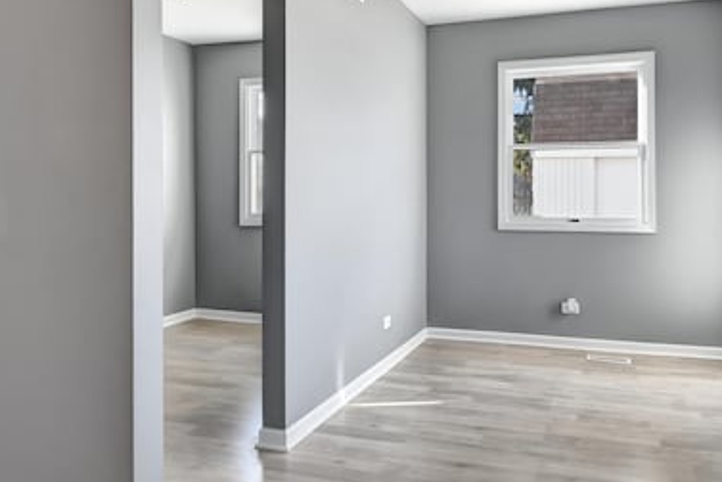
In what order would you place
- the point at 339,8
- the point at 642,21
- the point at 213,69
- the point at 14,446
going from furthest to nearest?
the point at 213,69 → the point at 642,21 → the point at 339,8 → the point at 14,446

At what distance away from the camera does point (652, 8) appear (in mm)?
4414

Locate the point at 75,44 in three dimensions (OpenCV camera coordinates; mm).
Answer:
(-971, -681, 2154)

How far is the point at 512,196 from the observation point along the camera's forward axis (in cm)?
502

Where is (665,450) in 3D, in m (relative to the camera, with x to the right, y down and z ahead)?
(1.46, 1.00, 2.88)

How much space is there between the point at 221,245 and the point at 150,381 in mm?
4135

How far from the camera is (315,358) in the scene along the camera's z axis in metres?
3.36

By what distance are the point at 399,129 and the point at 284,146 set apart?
1.71 meters

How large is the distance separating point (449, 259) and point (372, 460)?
2.57m

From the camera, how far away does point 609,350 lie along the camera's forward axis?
4.71 meters

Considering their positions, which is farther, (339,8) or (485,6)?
(485,6)

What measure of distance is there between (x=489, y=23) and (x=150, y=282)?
3821 millimetres

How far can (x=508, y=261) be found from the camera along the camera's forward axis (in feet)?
16.5

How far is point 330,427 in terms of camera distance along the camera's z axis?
3.35 meters

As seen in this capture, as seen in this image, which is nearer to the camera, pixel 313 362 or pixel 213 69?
pixel 313 362

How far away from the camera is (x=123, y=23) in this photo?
6.76 ft

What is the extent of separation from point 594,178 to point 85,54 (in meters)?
3.91

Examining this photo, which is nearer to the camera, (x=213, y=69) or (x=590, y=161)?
(x=590, y=161)

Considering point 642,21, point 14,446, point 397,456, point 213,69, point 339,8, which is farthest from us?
point 213,69

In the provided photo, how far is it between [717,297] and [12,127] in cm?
458

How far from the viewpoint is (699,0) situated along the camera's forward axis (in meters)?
4.28

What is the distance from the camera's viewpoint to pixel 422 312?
5205 millimetres

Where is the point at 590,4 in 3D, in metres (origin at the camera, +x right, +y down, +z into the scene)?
(1.79, -1.85, 4.47)
